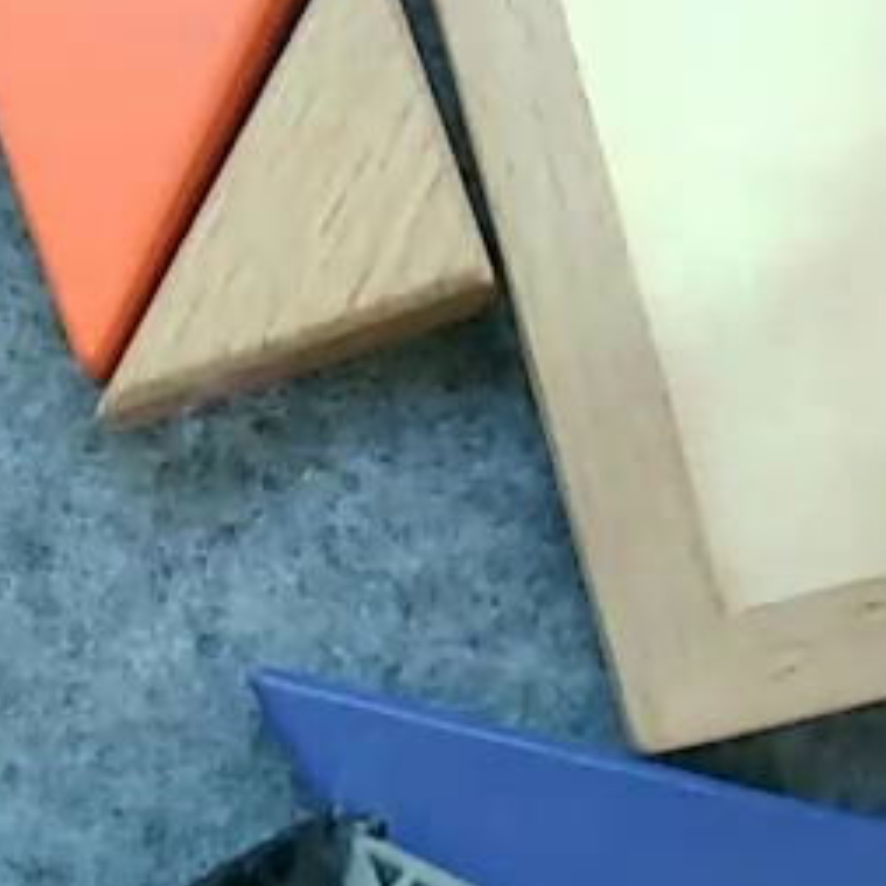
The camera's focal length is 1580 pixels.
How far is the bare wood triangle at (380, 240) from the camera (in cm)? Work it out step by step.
Actual size ≈ 2.4 cm
Edge pixels: (225, 158), (488, 297)
Size in the image = √((488 - 225)² + (297 - 158)²) = 297 px
Depth = focal length × actual size / size in the image = 1580 × 2.4 / 297 = 12.8 cm
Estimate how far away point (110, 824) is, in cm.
13.3
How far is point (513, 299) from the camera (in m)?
0.130
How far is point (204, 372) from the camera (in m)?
0.127
